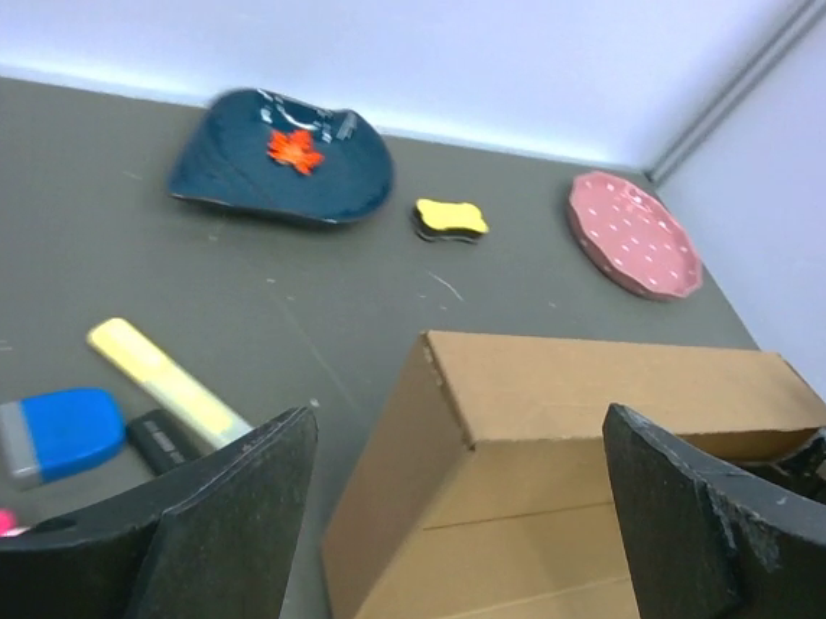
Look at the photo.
Operator: Once the photo is flipped top to bottom, which side of the frame holds the blue eraser, right or left?
A: right
B: left
Robot: B
Operator: If this photo were printed and then turned round through a half circle, which side would the blue eraser be on, right or left?
A: right
B: left
Robot: A
Operator: Sliding the camera sideways to get the dark blue dish seen at (225, 166) out of the shot quickest, which way should it move, right or left?
A: left
B: right
Robot: B
